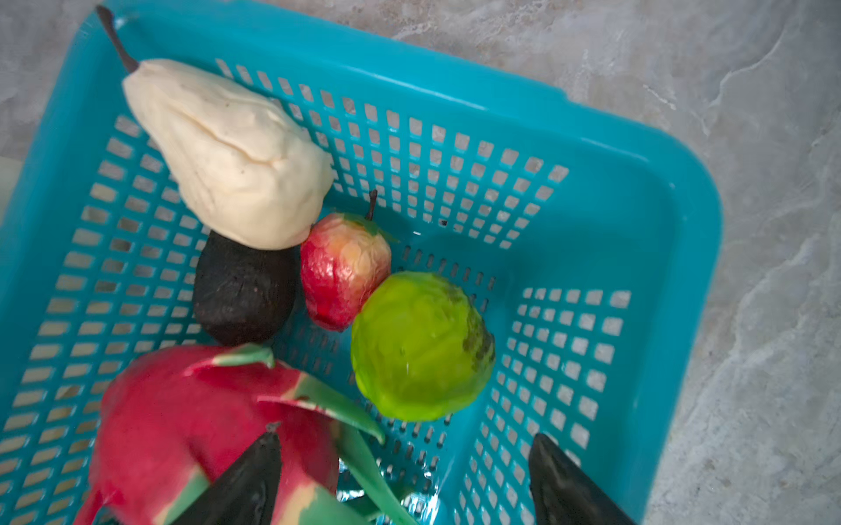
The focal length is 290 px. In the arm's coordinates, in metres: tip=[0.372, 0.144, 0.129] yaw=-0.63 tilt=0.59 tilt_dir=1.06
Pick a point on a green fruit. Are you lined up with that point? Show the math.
Green fruit: at (422, 347)
Spot straight below the gripper: (417, 407)
Offset right in the image ≈ 0.002 m
Offset up in the image ≈ 0.025 m
Image right, in the arm's axes = (cos(yaw), sin(yaw)) = (cos(-0.63), sin(-0.63)) = (0.808, -0.589)
Image up, in the arm's axes = (-sin(yaw), cos(yaw)) = (0.589, 0.808)
Move = offset right × image right + offset up × image up = 0.002 × (0.808, -0.589) + 0.025 × (0.589, 0.808) = (0.016, 0.019) m
Goal = tip + move = (0.372, 0.144) + (0.016, 0.019) = (0.388, 0.163) m
Distance to move = √(0.016² + 0.019²) = 0.025 m
Lined up (within 0.02 m)? 0.025 ≥ 0.02, so no
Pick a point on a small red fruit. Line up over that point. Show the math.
Small red fruit: at (346, 252)
Spot straight below the gripper: (417, 407)
Offset right in the image ≈ -0.040 m
Offset up in the image ≈ 0.069 m
Image right, in the arm's axes = (cos(yaw), sin(yaw)) = (cos(-0.63), sin(-0.63)) = (0.808, -0.589)
Image up, in the arm's axes = (-sin(yaw), cos(yaw)) = (0.589, 0.808)
Move = offset right × image right + offset up × image up = -0.040 × (0.808, -0.589) + 0.069 × (0.589, 0.808) = (0.008, 0.079) m
Goal = tip + move = (0.372, 0.144) + (0.008, 0.079) = (0.380, 0.223) m
Distance to move = √(0.008² + 0.079²) = 0.079 m
Lined up already (within 0.02 m)? 0.079 ≥ 0.02, so no
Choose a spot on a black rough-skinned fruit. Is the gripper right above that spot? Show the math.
Black rough-skinned fruit: at (246, 279)
Spot straight below the gripper: (417, 407)
Offset right in the image ≈ -0.098 m
Offset up in the image ≈ 0.055 m
Image right, in the arm's axes = (cos(yaw), sin(yaw)) = (cos(-0.63), sin(-0.63)) = (0.808, -0.589)
Image up, in the arm's axes = (-sin(yaw), cos(yaw)) = (0.589, 0.808)
Move = offset right × image right + offset up × image up = -0.098 × (0.808, -0.589) + 0.055 × (0.589, 0.808) = (-0.047, 0.102) m
Goal = tip + move = (0.372, 0.144) + (-0.047, 0.102) = (0.325, 0.246) m
Distance to move = √((-0.047)² + 0.102²) = 0.112 m
Lined up (within 0.02 m)? 0.112 ≥ 0.02, so no
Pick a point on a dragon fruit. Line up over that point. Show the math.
Dragon fruit: at (194, 401)
Spot straight below the gripper: (417, 407)
Offset right in the image ≈ -0.101 m
Offset up in the image ≈ 0.001 m
Image right, in the arm's axes = (cos(yaw), sin(yaw)) = (cos(-0.63), sin(-0.63)) = (0.808, -0.589)
Image up, in the arm's axes = (-sin(yaw), cos(yaw)) = (0.589, 0.808)
Move = offset right × image right + offset up × image up = -0.101 × (0.808, -0.589) + 0.001 × (0.589, 0.808) = (-0.081, 0.060) m
Goal = tip + move = (0.372, 0.144) + (-0.081, 0.060) = (0.291, 0.204) m
Distance to move = √((-0.081)² + 0.060²) = 0.101 m
Lined up already (within 0.02 m)? 0.101 ≥ 0.02, so no
